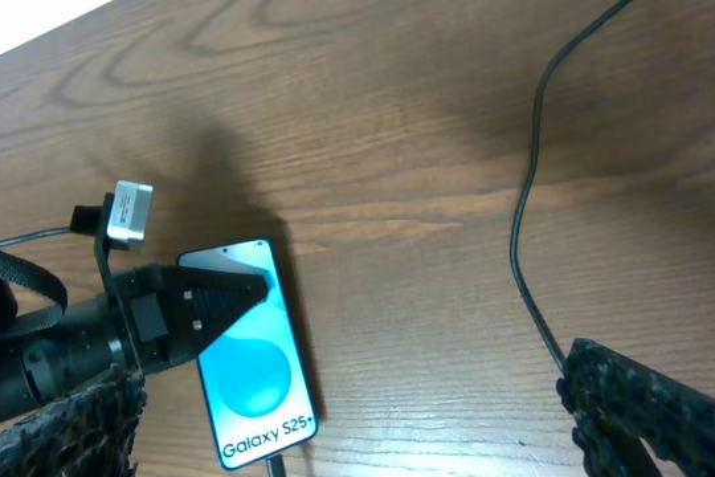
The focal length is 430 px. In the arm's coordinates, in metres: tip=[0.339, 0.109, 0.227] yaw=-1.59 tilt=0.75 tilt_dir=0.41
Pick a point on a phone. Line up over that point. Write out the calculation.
Phone: pixel (264, 419)
Going straight down, the gripper lands at: (450, 357)
Offset right in the picture ~ -0.137 m
Offset up in the picture ~ -0.048 m
Picture right, in the arm's axes = (cos(yaw), sin(yaw)) = (cos(-1.59), sin(-1.59)) = (-0.019, -1.000)
Picture up, in the arm's axes = (-sin(yaw), cos(yaw)) = (1.000, -0.019)
Move = offset right * picture right + offset up * picture up = -0.137 * (-0.019, -1.000) + (-0.048) * (1.000, -0.019) = (-0.045, 0.138) m
Goal = tip + move = (0.339, 0.109) + (-0.045, 0.138) = (0.294, 0.247) m
Length of the move = sqrt((-0.045)**2 + 0.138**2) = 0.145 m
Already lined up (within 0.02 m)? 0.145 >= 0.02, so no
